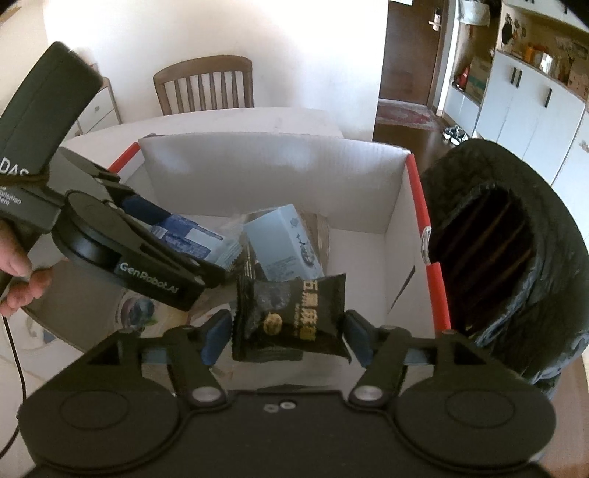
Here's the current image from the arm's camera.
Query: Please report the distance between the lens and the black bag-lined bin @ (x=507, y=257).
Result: Maybe 42.2 centimetres.
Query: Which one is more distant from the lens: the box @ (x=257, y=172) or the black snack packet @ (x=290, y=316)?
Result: The box is the more distant one.
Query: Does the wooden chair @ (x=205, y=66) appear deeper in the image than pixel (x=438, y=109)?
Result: No.
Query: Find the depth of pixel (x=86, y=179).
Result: Its depth is about 13.8 centimetres.
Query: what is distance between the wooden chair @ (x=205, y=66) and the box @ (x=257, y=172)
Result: That's roughly 102.3 centimetres.
